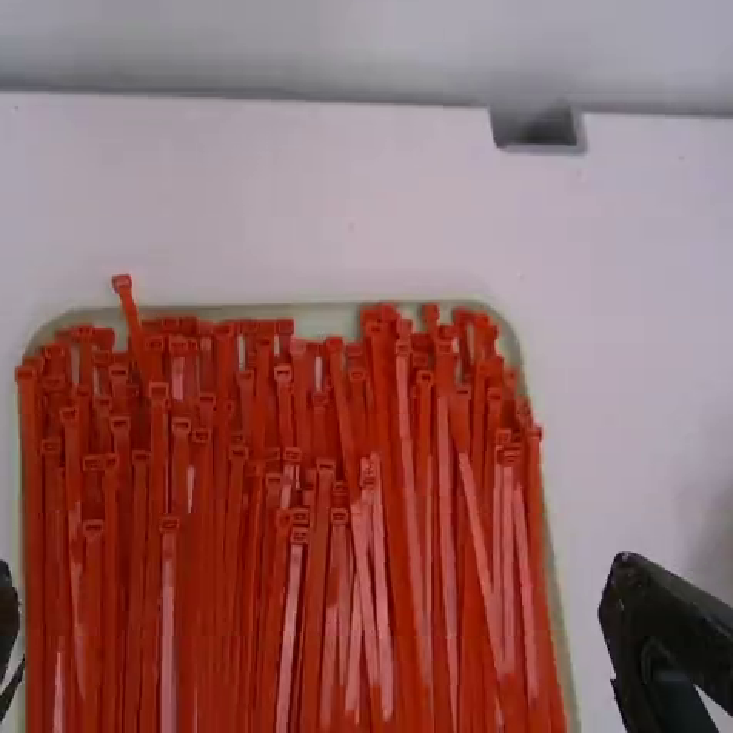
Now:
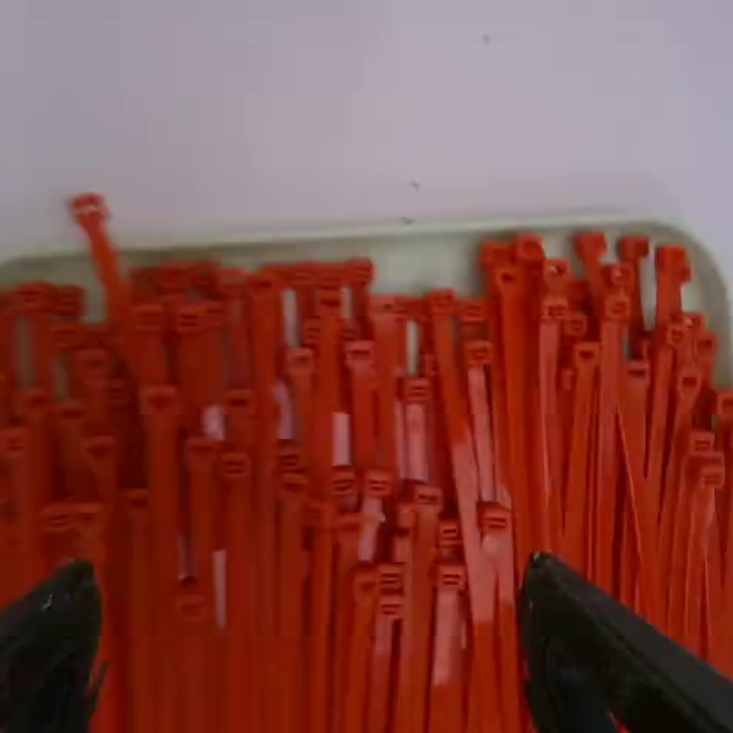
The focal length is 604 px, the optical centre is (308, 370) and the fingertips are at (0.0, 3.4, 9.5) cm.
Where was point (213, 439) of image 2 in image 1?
[189, 419]
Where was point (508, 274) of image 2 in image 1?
[376, 327]
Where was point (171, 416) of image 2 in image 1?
[165, 402]
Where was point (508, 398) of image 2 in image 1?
[377, 403]
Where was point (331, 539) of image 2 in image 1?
[262, 487]
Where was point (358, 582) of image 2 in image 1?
[279, 517]
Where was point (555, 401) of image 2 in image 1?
[406, 405]
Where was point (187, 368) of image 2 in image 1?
[175, 375]
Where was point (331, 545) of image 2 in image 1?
[262, 491]
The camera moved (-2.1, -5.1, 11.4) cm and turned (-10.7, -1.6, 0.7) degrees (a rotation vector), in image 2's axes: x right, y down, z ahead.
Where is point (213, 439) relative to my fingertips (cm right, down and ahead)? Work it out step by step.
Same point in image 1: (189, 419)
Lens distortion: small
Without the rotation = (189, 419) rotated by (10.7, 1.6, -0.7) degrees = (206, 307)
Shift in y = 307 - 439 = -132 px
Pixels from centre = 307 - 370 = -63 px
Depth = (focal length × move down - pixels from centre × move ahead) / shift = (604 × (-5.1) - (-63) × 11.4) / (-132) = (-3080.4 - (-718.2)) / (-132) = -2362.2 / (-132) = 17.9 cm
Right of the camera = (x - centre x) × depth / focal length = (213 - 308) × 17.9 / 604 = -2.8 cm
Down from the camera = (y - centre y) × depth / focal length = (439 - 370) × 17.9 / 604 = 2.0 cm
Offset = (right, down, depth) - fingertips = (-2.8, 2.0, 17.9) - (0.0, 3.4, 9.5) = (-2.8, -1.4, 8.4) cm
Would the fingertips close on that exact spot? no
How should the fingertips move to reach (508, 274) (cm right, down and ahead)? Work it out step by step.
Same point in image 1: (376, 327)
Lens distortion: small
Without the rotation = (376, 327) rotated by (10.7, 1.6, -0.7) degrees = (394, 209)
Shift in x = 394 - 508 = -114 px
Pixels from centre = 394 - 308 = 86 px
Depth = (focal length × move right - pixels from centre × move ahead) / shift = (604 × (-2.1) - 86 × 11.4) / (-114) = (-1268.4 - 980.4) / (-114) = -2248.8 / (-114) = 19.7 cm
Right of the camera = (x - centre x) × depth / focal length = (508 - 308) × 19.7 / 604 = 6.5 cm
Down from the camera = (y - centre y) × depth / focal length = (274 - 370) × 19.7 / 604 = -3.1 cm
Offset = (right, down, depth) - fingertips = (6.5, -3.1, 19.7) - (0.0, 3.4, 9.5) = (6.5, -6.5, 10.2) cm
Would the fingertips close on that exact spot? no
